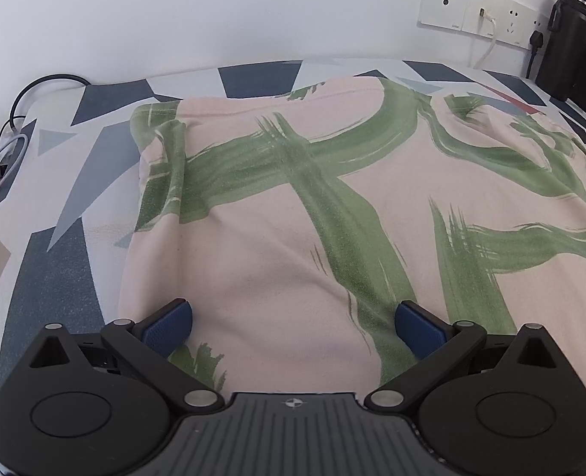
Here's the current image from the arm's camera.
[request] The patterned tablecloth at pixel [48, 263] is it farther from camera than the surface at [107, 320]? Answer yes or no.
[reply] yes
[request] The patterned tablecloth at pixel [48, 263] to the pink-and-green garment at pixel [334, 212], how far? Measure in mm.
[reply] about 200 mm
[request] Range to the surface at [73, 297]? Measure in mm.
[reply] about 162 mm
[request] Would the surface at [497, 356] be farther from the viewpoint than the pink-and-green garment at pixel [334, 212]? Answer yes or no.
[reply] no
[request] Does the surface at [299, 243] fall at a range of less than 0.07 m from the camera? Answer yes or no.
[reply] no
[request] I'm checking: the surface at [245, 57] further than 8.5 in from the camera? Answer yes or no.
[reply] yes
